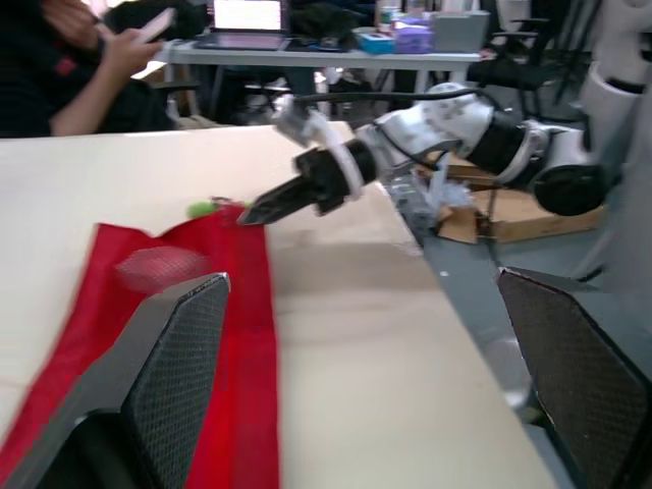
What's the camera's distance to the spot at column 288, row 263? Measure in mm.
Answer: About 394 millimeters from the camera.
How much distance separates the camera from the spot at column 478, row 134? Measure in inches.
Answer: 14.6 inches from the camera.
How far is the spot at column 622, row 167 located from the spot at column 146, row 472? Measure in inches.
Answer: I'd say 15.6 inches.
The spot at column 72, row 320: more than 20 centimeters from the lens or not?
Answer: Yes.
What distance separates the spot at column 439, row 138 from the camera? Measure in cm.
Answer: Roughly 37.1 centimeters from the viewpoint.
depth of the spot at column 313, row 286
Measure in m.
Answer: The depth is 0.371 meters.
